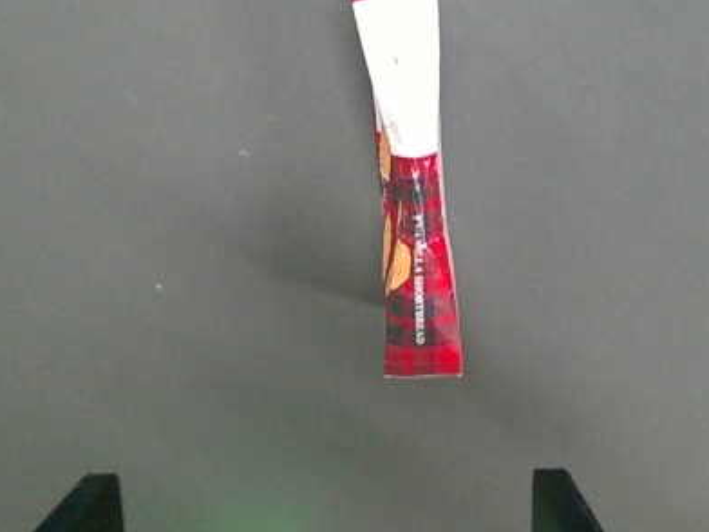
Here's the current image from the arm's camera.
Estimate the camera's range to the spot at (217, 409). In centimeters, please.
About 51.1 cm.

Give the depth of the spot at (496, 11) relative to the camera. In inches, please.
About 15.9 in.

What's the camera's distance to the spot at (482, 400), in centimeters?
About 48.4 cm.

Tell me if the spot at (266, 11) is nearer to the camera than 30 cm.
No.

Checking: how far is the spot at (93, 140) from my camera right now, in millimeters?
About 457 mm.

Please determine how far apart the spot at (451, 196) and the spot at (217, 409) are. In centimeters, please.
About 22.9 cm.

